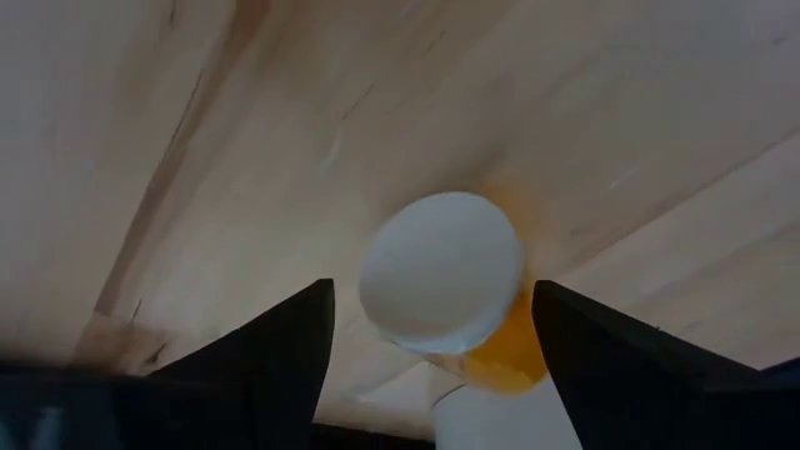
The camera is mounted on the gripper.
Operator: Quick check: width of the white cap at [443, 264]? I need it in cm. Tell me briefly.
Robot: To fit around the white cap at [443, 264], the fingers should spread 4.0 centimetres.
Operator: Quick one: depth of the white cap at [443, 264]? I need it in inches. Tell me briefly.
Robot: Seen from the camera, the white cap at [443, 264] lies at a depth of 4.1 inches.
